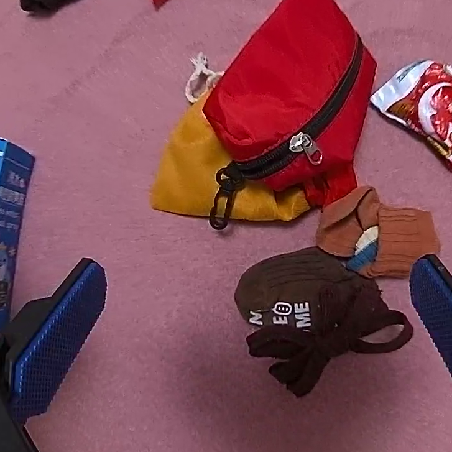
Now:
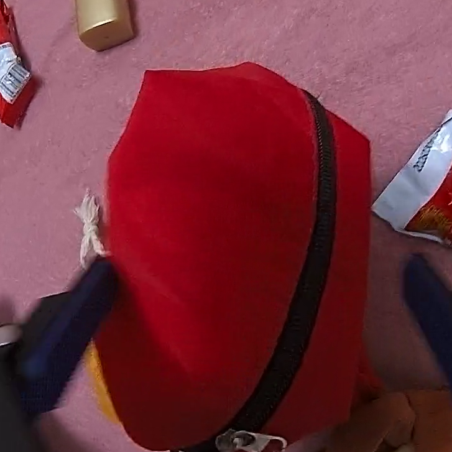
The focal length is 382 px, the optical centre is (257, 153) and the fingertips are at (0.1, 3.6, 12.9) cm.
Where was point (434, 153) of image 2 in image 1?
[409, 75]
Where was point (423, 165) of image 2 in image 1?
[402, 79]
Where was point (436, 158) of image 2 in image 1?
[409, 77]
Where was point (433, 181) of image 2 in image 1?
[405, 88]
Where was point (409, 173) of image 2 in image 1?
[393, 82]
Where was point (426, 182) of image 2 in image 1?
[402, 88]
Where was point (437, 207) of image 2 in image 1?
[405, 100]
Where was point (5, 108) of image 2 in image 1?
out of view
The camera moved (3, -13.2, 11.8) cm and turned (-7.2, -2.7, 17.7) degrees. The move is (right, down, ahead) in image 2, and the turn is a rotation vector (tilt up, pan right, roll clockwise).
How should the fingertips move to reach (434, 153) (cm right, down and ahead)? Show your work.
Same point in image 1: (409, 75)
Lens distortion: too large to triangulate
Depth: about 14.8 cm
Right of the camera: about 7.4 cm
Down from the camera: about 0.0 cm
Offset = (right, down, depth) - fingertips = (7.4, 0.0, 14.8) - (0.1, 3.6, 12.9) = (7.3, -3.6, 1.9) cm
Between the fingers? no
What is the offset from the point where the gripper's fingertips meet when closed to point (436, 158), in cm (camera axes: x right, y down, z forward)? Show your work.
Same point in image 1: (409, 77)
Lens distortion: too large to triangulate
Depth: about 14.7 cm
Right of the camera: about 7.5 cm
Down from the camera: about 0.2 cm
Offset = (right, down, depth) - fingertips = (7.5, 0.2, 14.7) - (0.1, 3.6, 12.9) = (7.4, -3.4, 1.8) cm
Between the fingers? no
